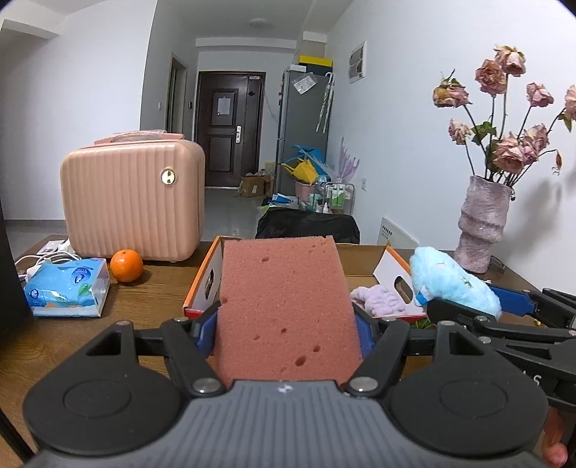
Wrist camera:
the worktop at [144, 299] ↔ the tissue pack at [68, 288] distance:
130 mm
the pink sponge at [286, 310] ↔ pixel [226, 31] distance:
4571 mm
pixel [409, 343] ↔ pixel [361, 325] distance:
28 mm
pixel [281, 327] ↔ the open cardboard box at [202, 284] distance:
250 mm
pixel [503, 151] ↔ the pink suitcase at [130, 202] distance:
704 mm
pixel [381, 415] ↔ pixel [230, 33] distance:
4690 mm
